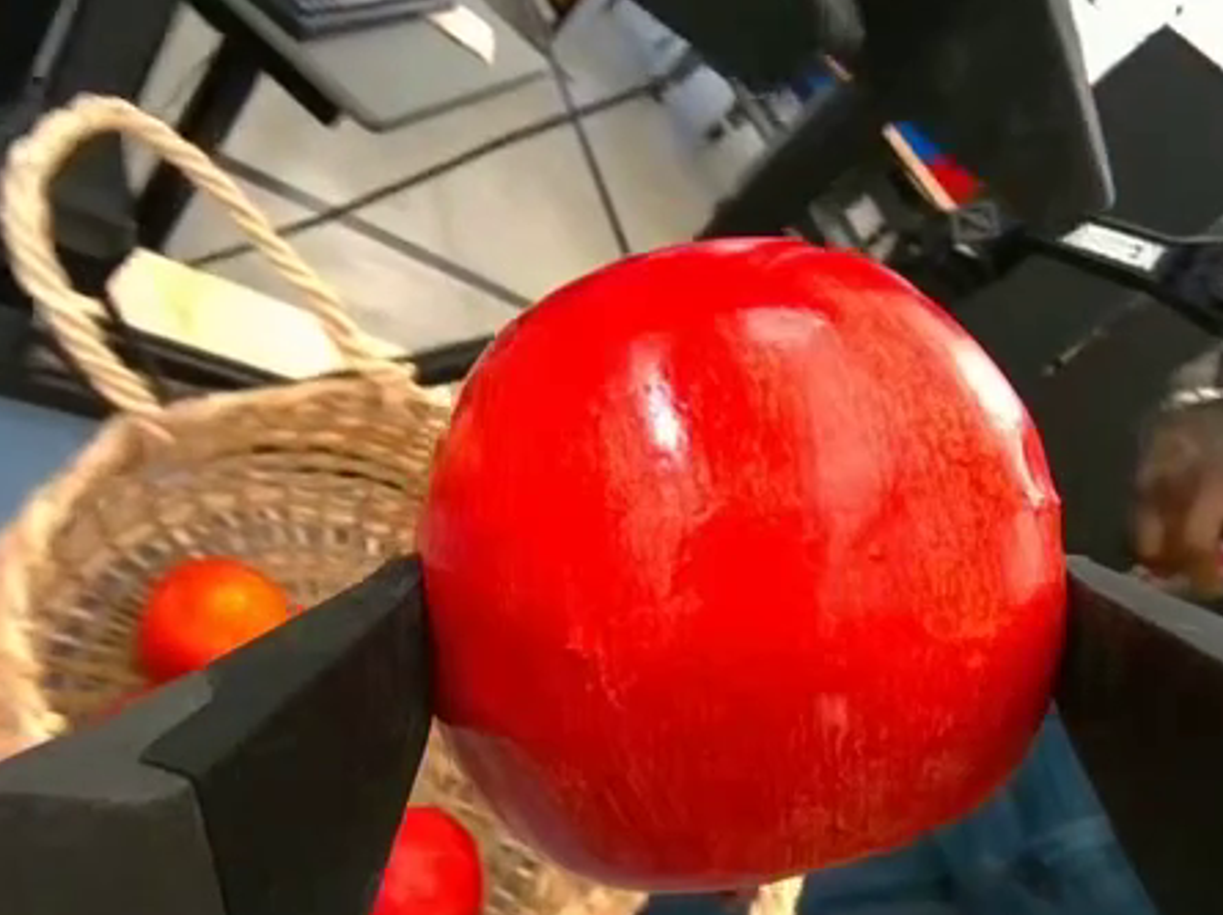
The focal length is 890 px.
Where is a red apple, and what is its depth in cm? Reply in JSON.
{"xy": [743, 553], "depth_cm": 8.4}
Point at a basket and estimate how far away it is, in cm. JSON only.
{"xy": [267, 476], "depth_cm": 53.0}
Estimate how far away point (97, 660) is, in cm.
45.0
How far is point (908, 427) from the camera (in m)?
0.09
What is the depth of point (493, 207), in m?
3.03
